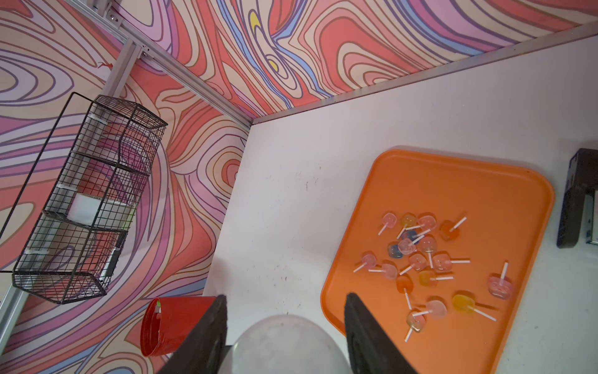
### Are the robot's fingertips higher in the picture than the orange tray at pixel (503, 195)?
no

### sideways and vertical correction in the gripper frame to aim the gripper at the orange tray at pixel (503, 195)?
right 288 mm and down 48 mm

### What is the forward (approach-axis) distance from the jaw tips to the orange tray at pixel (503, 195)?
188 mm

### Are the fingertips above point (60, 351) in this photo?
yes

